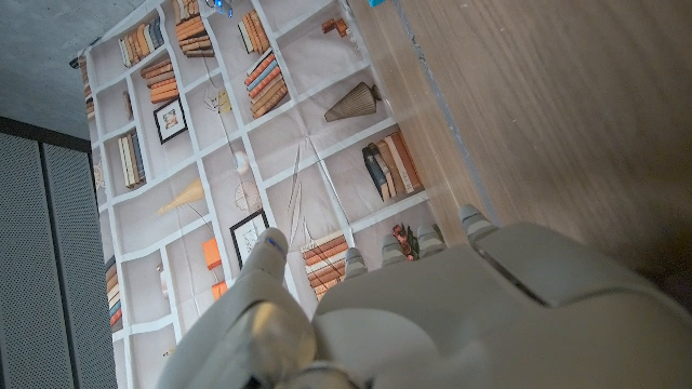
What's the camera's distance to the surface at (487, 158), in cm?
21.8cm.
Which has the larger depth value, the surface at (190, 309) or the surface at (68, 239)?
The surface at (68, 239).
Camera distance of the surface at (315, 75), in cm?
59.4cm.
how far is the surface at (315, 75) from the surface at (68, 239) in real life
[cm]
145.3cm.
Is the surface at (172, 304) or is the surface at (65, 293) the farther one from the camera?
The surface at (65, 293).
